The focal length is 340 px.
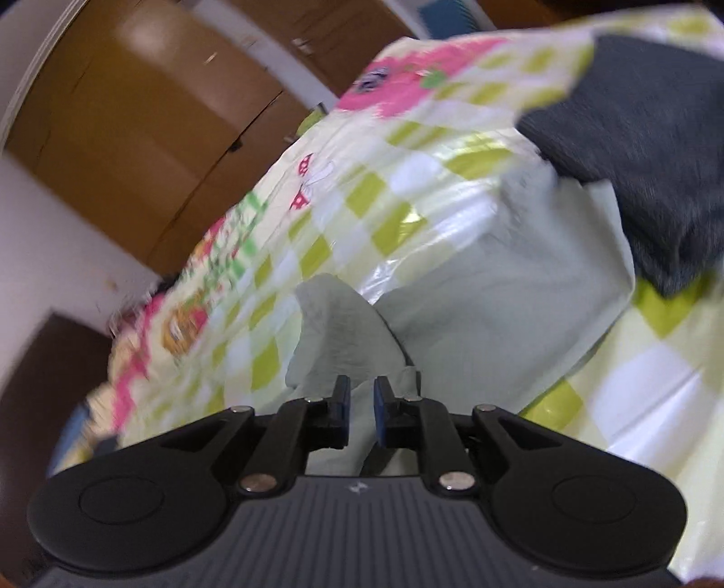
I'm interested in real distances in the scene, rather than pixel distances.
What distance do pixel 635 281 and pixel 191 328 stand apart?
82.3cm

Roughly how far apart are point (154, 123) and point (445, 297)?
2333 millimetres

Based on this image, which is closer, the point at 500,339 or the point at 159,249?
the point at 500,339

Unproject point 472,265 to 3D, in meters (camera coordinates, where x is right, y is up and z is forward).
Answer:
(0.082, 0.028, 0.238)

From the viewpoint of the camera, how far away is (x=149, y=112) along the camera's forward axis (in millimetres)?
1613

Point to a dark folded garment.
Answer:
[634,135]

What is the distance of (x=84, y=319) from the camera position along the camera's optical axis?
146.2cm

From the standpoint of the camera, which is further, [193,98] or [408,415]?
[193,98]

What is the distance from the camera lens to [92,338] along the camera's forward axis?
1.317m

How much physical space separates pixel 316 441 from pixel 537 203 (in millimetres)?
201

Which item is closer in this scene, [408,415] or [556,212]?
[408,415]

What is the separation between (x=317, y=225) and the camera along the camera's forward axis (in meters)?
0.474

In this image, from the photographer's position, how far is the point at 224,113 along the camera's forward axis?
69.95 inches

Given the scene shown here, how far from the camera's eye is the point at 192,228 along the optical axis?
85.01 inches

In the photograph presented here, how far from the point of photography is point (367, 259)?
343mm

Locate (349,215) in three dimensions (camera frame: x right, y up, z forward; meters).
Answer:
(-0.015, 0.113, 0.424)

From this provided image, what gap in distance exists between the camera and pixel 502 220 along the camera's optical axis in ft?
0.766

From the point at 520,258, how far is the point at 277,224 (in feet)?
1.762
